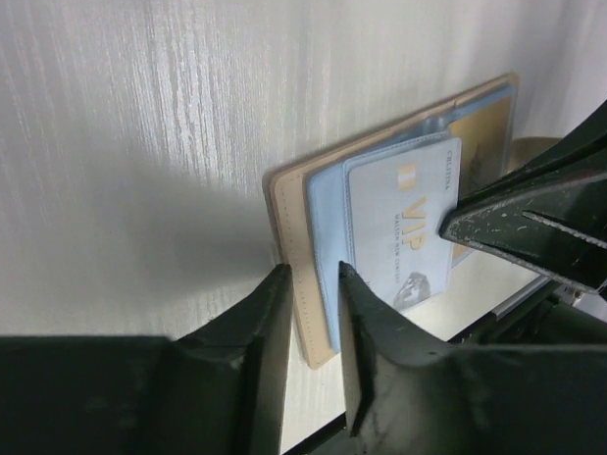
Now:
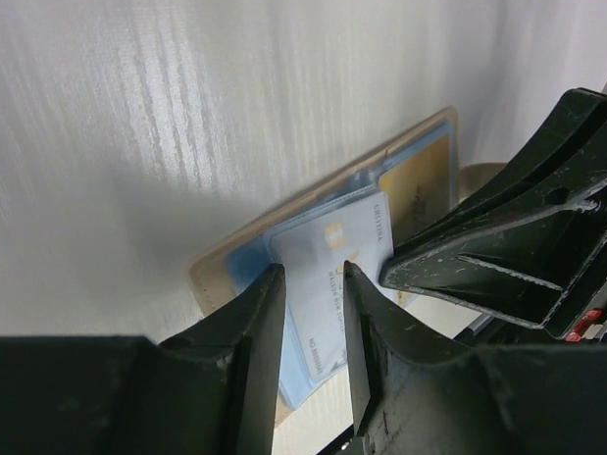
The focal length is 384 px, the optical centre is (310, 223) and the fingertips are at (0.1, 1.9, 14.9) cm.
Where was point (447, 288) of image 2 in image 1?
[506, 246]
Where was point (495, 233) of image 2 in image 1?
[564, 190]
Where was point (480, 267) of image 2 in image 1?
[542, 225]
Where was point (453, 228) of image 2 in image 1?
[521, 184]
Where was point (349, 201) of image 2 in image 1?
[425, 143]
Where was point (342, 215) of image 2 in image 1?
[417, 156]
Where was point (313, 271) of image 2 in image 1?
[381, 210]
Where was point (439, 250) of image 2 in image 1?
[506, 203]
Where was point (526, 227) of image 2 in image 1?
[596, 186]
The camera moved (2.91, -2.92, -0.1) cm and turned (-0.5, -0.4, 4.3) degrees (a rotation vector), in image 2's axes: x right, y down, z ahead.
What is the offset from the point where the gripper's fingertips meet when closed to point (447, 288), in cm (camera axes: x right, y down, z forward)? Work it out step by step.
Match in image 1: (506, 246)
Lens distortion: small
Without the rotation = (506, 246) rotated by (0.5, 0.4, -4.3) degrees = (510, 228)
Parallax in x = 510 − 447 = 63 px
Pixels from centre = 510 − 310 = 200 px
Depth = (focal length × move right − pixels from centre × move ahead) / parallax = (384 × 2.91 − 200 × (-0.1)) / 63 = (1117.44 − (-20)) / 63 = 1137.44 / 63 = 18.1 cm
Right of the camera = (x − centre x) × depth / focal length = (447 − 310) × 18.1 / 384 = 6.5 cm
Down from the camera = (y − centre y) × depth / focal length = (288 − 223) × 18.1 / 384 = 3.1 cm
Offset = (right, down, depth) − fingertips = (6.5, 3.1, 18.1) − (0.1, 1.9, 14.9) = (6.4, 1.2, 3.2) cm
Is that point where the fingertips would close? no
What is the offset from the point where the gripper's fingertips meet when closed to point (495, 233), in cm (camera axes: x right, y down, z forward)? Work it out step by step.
Match in image 1: (564, 190)
Lens distortion: small
Without the rotation = (564, 190) rotated by (0.5, 0.4, -4.3) degrees = (565, 167)
Parallax in x = 565 − 495 = 70 px
Pixels from centre = 565 − 310 = 255 px
Depth = (focal length × move right − pixels from centre × move ahead) / parallax = (384 × 2.91 − 255 × (-0.1)) / 70 = (1117.44 − (-25.5)) / 70 = 1142.94 / 70 = 16.3 cm
Right of the camera = (x − centre x) × depth / focal length = (495 − 310) × 16.3 / 384 = 7.9 cm
Down from the camera = (y − centre y) × depth / focal length = (233 − 223) × 16.3 / 384 = 0.4 cm
Offset = (right, down, depth) − fingertips = (7.9, 0.4, 16.3) − (0.1, 1.9, 14.9) = (7.8, -1.5, 1.4) cm
Is that point where the fingertips would close? no
